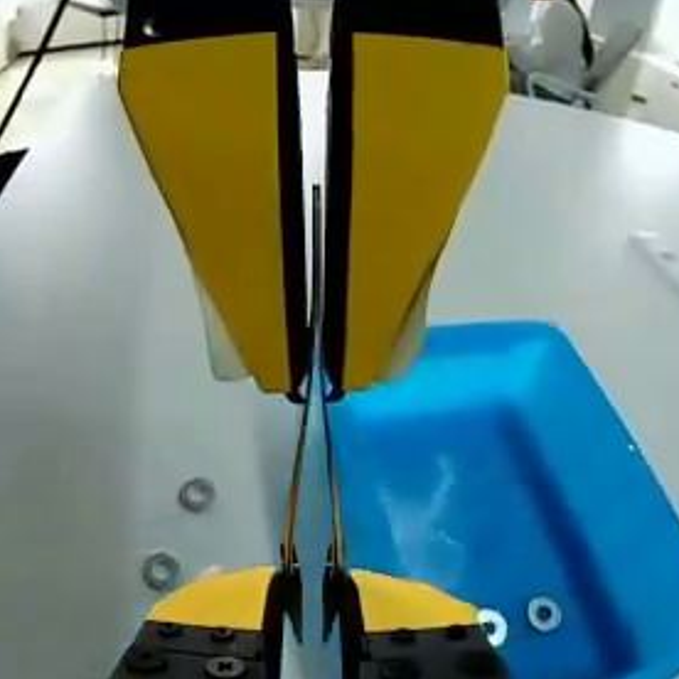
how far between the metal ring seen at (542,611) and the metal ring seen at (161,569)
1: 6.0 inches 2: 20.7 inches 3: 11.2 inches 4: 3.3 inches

1

